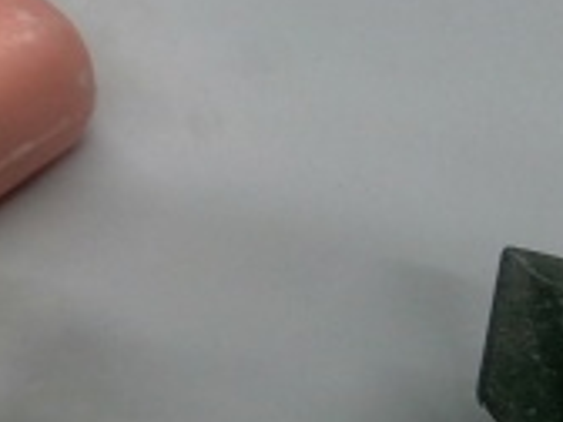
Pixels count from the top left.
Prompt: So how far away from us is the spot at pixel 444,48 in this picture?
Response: Maybe 156 mm.

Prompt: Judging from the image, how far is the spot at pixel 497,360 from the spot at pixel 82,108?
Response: Looks like 72 mm.

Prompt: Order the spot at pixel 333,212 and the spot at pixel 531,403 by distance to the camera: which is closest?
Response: the spot at pixel 531,403

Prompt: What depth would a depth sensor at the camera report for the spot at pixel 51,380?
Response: I'd say 108 mm.

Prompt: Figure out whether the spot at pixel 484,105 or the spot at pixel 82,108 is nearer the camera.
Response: That would be the spot at pixel 82,108.

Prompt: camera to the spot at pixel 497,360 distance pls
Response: Roughly 97 mm.

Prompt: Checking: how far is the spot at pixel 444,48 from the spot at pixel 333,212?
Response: That's roughly 47 mm.

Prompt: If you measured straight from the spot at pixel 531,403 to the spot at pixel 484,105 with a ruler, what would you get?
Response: That's roughly 74 mm.

